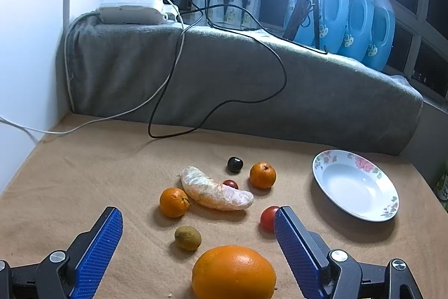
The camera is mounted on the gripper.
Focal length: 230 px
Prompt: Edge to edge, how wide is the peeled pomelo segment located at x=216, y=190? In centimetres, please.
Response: I'd estimate 3.7 centimetres.

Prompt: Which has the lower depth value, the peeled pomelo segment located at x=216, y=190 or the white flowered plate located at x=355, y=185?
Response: The peeled pomelo segment, by the look of it.

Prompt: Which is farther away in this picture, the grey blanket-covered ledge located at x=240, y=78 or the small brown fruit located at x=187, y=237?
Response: The grey blanket-covered ledge is more distant.

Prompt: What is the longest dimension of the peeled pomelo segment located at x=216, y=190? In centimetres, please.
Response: It measures roughly 9.9 centimetres.

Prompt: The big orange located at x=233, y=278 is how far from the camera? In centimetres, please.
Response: That's 16.0 centimetres.

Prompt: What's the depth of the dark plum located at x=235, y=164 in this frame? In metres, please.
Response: Around 0.355 metres.

